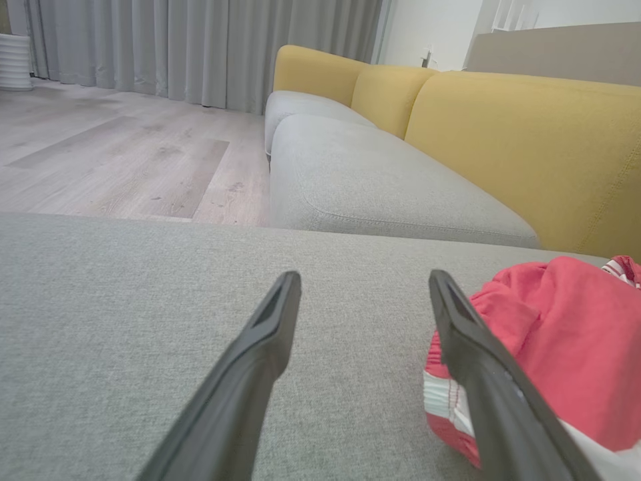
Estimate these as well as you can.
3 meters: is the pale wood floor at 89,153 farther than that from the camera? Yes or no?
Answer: no
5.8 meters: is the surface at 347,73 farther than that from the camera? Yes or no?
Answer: no
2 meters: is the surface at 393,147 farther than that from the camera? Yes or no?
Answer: no
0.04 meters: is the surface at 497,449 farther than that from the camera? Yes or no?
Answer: yes
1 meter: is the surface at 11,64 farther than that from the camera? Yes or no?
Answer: yes
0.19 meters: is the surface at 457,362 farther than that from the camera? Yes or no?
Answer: no
